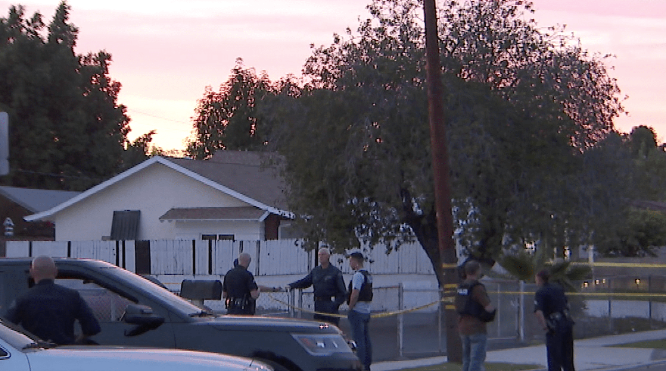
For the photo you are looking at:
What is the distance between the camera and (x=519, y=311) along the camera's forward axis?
84.2 ft

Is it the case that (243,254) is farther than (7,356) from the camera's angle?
Yes

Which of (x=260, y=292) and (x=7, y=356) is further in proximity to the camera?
(x=260, y=292)

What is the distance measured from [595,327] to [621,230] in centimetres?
603

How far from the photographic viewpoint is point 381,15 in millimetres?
30855

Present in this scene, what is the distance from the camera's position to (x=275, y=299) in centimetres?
2368

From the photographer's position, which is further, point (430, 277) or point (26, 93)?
point (26, 93)

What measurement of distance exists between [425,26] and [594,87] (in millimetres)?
11684

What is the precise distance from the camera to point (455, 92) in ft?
96.3

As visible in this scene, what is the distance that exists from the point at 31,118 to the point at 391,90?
39382 millimetres

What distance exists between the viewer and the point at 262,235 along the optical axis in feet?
127

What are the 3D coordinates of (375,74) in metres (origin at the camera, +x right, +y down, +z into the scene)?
(0.99, -2.56, 29.74)

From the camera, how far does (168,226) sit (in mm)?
41119

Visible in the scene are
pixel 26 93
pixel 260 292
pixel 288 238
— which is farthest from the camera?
pixel 26 93

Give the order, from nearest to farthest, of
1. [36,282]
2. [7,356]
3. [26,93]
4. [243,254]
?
[7,356] → [36,282] → [243,254] → [26,93]

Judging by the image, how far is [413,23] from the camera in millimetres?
30707

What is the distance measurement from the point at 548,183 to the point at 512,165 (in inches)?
38.5

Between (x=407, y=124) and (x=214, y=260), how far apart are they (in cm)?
720

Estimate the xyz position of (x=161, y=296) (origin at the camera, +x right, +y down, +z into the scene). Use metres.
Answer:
(-1.44, 0.94, 10.94)

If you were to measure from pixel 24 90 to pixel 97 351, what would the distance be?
58.1 m

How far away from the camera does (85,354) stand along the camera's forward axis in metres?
8.59

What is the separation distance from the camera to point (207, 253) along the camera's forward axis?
111 ft

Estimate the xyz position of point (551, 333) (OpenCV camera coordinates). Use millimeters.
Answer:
(2711, 1836, 15818)
